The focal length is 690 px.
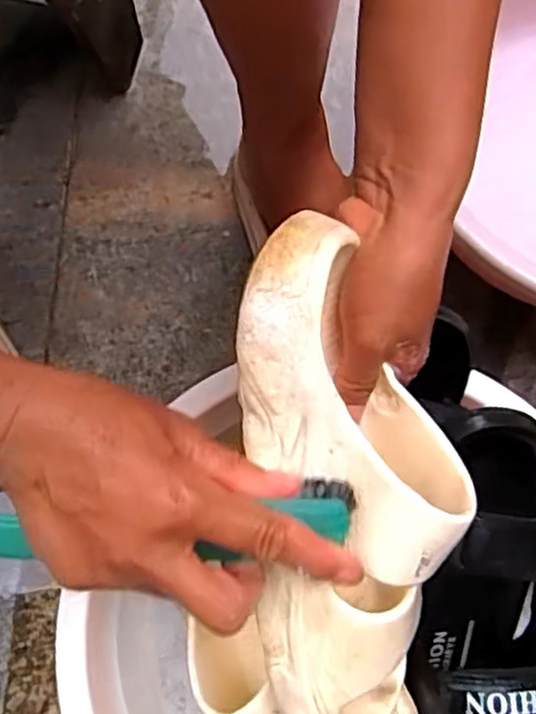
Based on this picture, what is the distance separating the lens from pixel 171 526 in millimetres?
276

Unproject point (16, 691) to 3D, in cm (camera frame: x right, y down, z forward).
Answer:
(-18.7, 25.0, 51.0)

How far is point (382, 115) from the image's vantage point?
0.334 m

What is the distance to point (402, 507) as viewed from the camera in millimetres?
315

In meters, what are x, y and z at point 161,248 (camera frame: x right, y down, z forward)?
(-0.093, -0.094, 0.609)

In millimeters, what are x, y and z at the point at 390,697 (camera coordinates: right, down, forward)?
(68, 191, 381)

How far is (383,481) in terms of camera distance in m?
0.317

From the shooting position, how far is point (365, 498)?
32.0cm

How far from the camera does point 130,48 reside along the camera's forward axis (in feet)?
2.113

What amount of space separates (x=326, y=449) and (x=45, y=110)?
1.568 ft

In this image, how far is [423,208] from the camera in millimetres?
334

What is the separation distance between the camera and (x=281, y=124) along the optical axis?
46.6cm

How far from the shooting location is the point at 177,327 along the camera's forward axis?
589 mm

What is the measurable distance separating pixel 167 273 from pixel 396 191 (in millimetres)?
304

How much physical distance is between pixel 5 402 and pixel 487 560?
0.868ft
